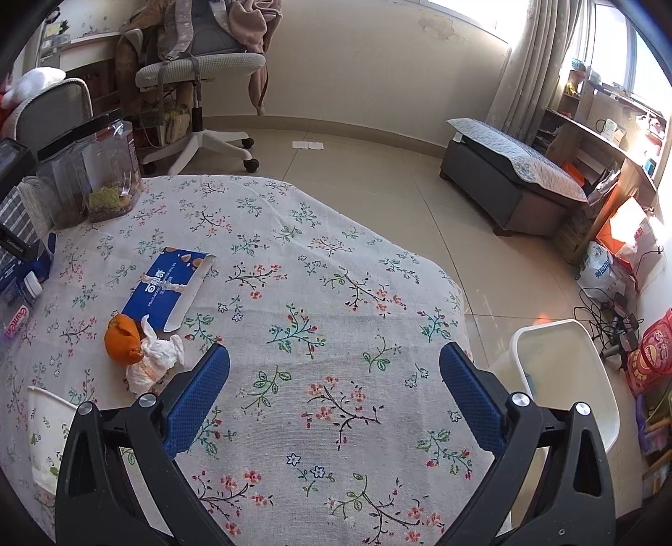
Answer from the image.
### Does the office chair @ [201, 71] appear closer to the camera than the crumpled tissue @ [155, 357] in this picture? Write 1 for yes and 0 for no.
0

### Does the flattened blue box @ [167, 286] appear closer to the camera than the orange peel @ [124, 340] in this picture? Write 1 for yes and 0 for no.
0

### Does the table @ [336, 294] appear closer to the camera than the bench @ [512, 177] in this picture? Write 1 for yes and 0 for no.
1

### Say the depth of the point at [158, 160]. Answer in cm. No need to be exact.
97 cm

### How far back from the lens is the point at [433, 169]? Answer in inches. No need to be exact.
54 in

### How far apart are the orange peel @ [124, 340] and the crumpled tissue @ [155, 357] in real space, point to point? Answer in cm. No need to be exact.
3 cm

